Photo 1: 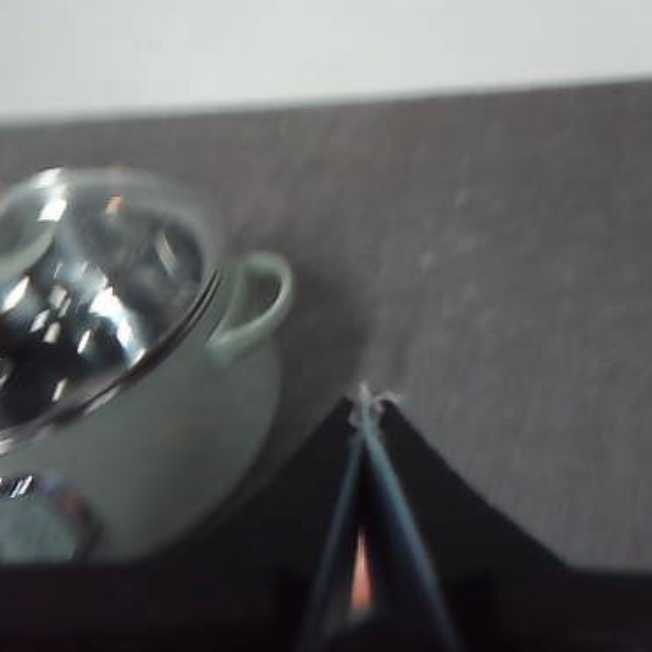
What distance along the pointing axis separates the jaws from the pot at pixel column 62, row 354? 35.6 cm
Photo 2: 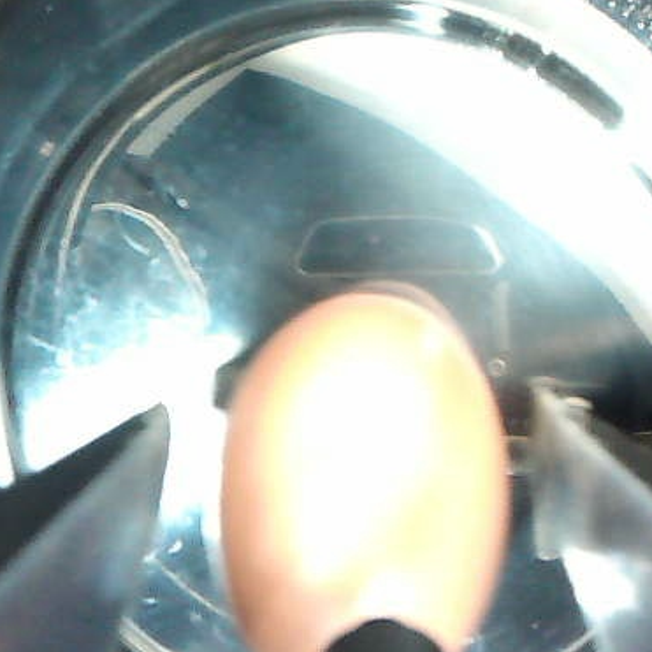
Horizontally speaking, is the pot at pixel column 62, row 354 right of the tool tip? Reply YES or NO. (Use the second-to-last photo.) NO
